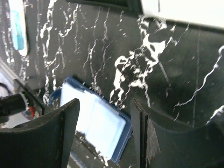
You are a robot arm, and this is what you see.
If the gripper were to line up with the white tray seen at x=182, y=10, would it shift left or right? Format: JSON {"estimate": "right"}
Give me the depth of the white tray seen at x=182, y=10. Report lengths in cm. Format: JSON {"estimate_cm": 10.4}
is the pale blue oval case seen at x=17, y=28 left of the jaws
Format: JSON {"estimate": true}
Forward distance along the tool axis, fingertips to the pale blue oval case seen at x=17, y=28? Report lengths in cm. Format: JSON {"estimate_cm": 25.7}
